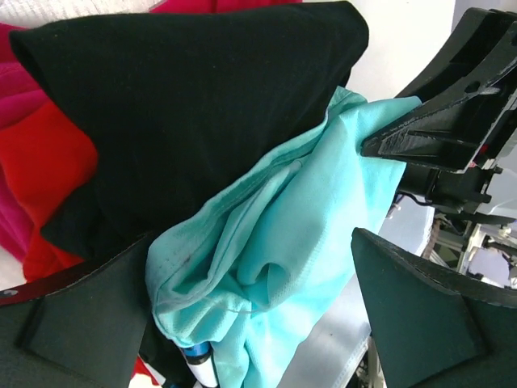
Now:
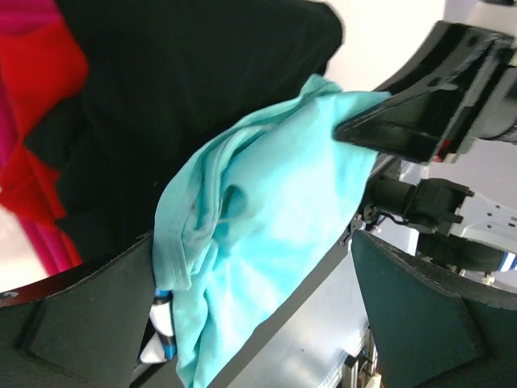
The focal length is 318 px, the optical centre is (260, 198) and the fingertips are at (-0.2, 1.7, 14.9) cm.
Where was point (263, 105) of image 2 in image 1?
[288, 138]
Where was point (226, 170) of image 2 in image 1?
[255, 233]
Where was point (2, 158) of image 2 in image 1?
[23, 248]
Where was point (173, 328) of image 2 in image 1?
[217, 380]
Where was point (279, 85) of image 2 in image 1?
[302, 114]
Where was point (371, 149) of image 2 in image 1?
[400, 161]
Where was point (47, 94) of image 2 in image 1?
[58, 188]
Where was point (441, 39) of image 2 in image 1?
[476, 31]
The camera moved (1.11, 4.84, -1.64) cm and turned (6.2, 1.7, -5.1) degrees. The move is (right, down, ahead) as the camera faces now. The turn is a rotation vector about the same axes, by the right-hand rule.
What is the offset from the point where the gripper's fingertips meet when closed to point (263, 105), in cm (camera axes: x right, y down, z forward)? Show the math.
Match in image 1: (288, 138)
Lens distortion: small
Without the rotation = (288, 138) rotated by (-6.2, -1.7, 5.1) degrees = (282, 175)
Shift in y = 175 - 105 = 70 px
Pixels from centre = 175 - 198 = -23 px
Depth = (focal length * move down - pixels from centre * move ahead) / shift = (318 * 4.84 - (-23) * (-1.64)) / 70 = (1539.12 - 37.72) / 70 = 1501.4 / 70 = 21.4 cm
Right of the camera = (x - centre x) * depth / focal length = (263 - 260) * 21.4 / 318 = 0.2 cm
Down from the camera = (y - centre y) * depth / focal length = (105 - 198) * 21.4 / 318 = -6.3 cm
From the fingertips = (right, down, depth) - fingertips = (0.2, -6.3, 21.4) - (-0.2, 1.7, 14.9) = (0.4, -8.0, 6.5) cm
Between the fingers? no
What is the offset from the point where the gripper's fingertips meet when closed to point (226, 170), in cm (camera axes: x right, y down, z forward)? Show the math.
Match in image 1: (255, 233)
Lens distortion: small
Without the rotation = (255, 233) rotated by (-6.2, -1.7, 5.1) degrees = (241, 267)
Shift in y = 267 - 170 = 97 px
Pixels from centre = 267 - 198 = 69 px
Depth = (focal length * move down - pixels from centre * move ahead) / shift = (318 * 4.84 - 69 * (-1.64)) / 97 = (1539.12 - (-113.16)) / 97 = 1652.28 / 97 = 17.0 cm
Right of the camera = (x - centre x) * depth / focal length = (226 - 260) * 17.0 / 318 = -1.8 cm
Down from the camera = (y - centre y) * depth / focal length = (170 - 198) * 17.0 / 318 = -1.5 cm
From the fingertips = (right, down, depth) - fingertips = (-1.8, -1.5, 17.0) - (-0.2, 1.7, 14.9) = (-1.6, -3.2, 2.1) cm
Between the fingers? no
